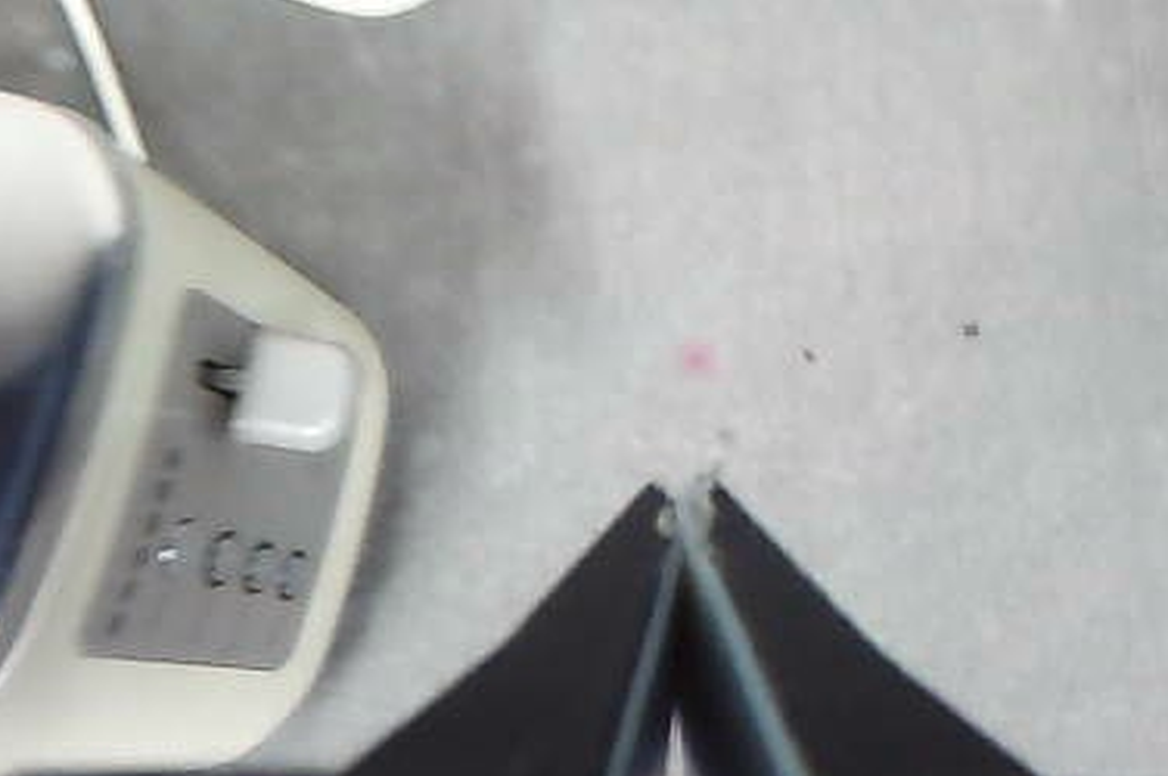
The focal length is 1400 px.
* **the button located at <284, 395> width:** 0.028 metres
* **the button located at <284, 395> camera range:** 0.315 metres
